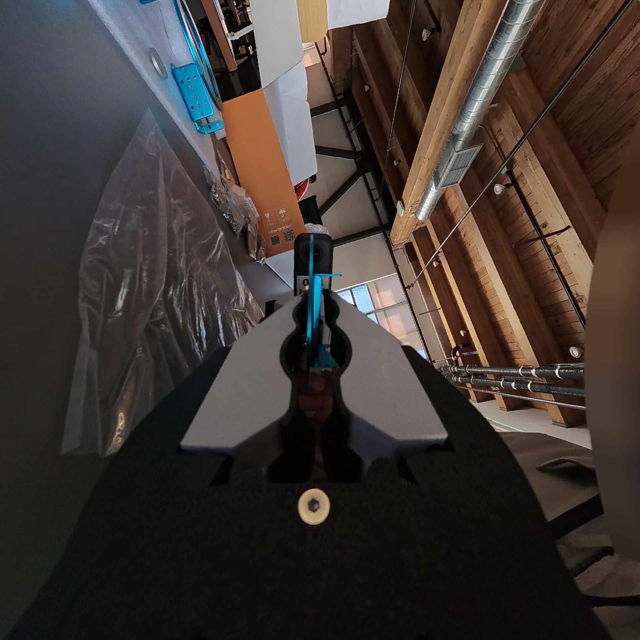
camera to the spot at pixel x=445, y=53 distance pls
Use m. Depth: 3.77 m.
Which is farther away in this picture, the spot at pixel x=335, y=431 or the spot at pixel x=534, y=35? Farther: the spot at pixel x=534, y=35
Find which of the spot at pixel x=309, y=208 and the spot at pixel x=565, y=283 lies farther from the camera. The spot at pixel x=565, y=283 sits farther back.
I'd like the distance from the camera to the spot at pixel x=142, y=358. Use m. That's 0.12 m.
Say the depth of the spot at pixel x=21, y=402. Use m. 0.07 m from the camera.
